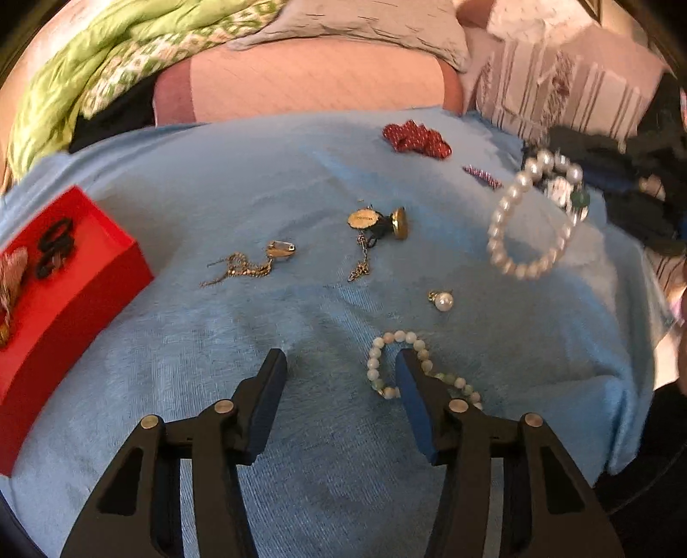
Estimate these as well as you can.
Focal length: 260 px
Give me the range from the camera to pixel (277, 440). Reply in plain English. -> The camera sees pixel (277, 440) at a depth of 3.9 in.
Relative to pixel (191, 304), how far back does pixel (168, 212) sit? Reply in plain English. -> Behind pixel (191, 304), at a greater camera distance, sits pixel (168, 212), by 2.4 in.
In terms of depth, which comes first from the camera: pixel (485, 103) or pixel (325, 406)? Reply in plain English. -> Looking at pixel (485, 103) and pixel (325, 406), what sits nearer the lens is pixel (325, 406).
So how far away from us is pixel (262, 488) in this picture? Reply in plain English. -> Pixel (262, 488) lies at roughly 3.3 in from the camera.
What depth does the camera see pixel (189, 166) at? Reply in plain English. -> The camera is separated from pixel (189, 166) by 10.6 in.
